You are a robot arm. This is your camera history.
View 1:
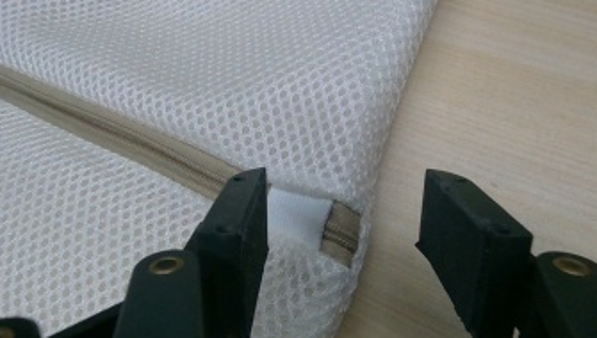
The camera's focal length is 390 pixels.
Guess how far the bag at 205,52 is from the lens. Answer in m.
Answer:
The depth is 0.160 meters.
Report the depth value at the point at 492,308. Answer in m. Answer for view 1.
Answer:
Somewhere near 0.070 meters.
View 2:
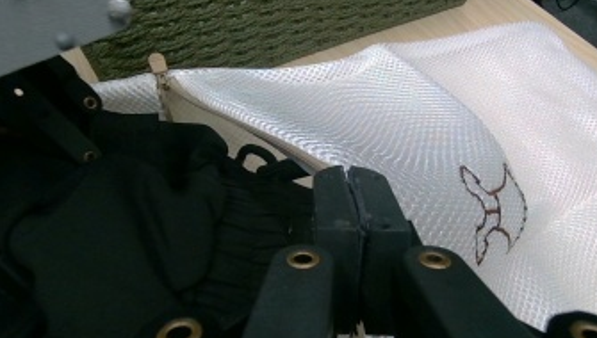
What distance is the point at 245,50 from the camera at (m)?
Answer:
The point at 245,50 sits about 0.326 meters away.
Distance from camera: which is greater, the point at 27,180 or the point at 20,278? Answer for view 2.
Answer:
I'd go with the point at 27,180.
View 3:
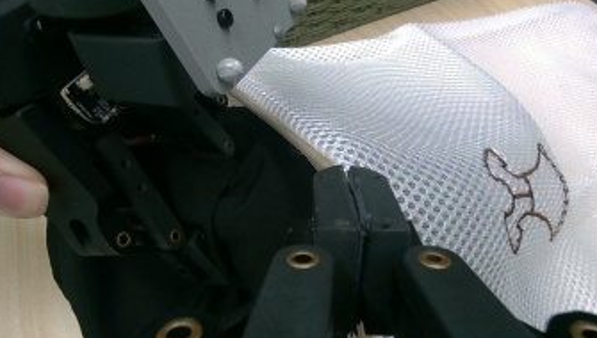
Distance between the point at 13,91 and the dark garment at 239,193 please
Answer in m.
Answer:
Looks like 0.094 meters.
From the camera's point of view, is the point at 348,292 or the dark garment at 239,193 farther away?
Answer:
That would be the dark garment at 239,193.
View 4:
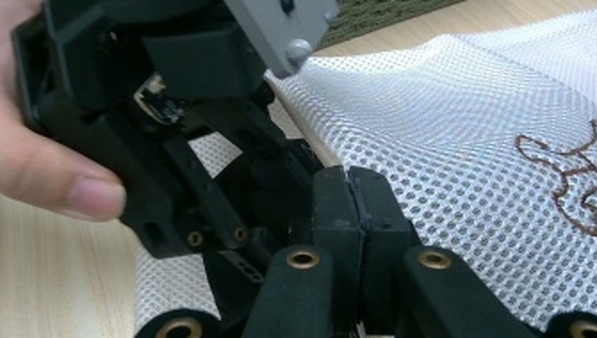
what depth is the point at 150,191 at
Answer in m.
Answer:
I'd estimate 0.110 meters.
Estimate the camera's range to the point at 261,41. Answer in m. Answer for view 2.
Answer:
Close to 0.328 meters.
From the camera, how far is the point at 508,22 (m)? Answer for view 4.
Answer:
About 0.368 meters.
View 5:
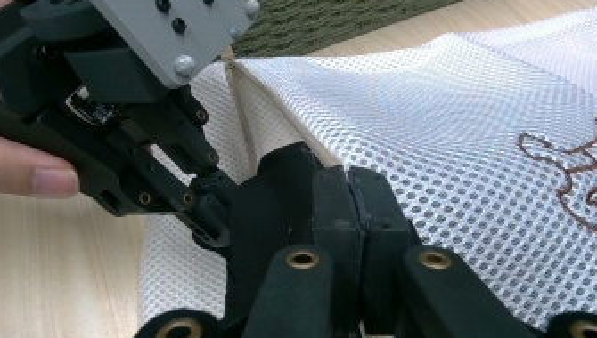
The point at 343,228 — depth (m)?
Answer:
About 0.079 meters.
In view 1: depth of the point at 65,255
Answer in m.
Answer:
It's 0.124 meters away.
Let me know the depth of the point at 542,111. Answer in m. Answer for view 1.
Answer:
Roughly 0.139 meters from the viewpoint.
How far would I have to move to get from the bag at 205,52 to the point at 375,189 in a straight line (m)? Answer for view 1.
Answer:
About 0.088 meters, straight-line.
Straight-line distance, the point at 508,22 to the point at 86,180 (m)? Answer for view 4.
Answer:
It comes to 0.400 meters.
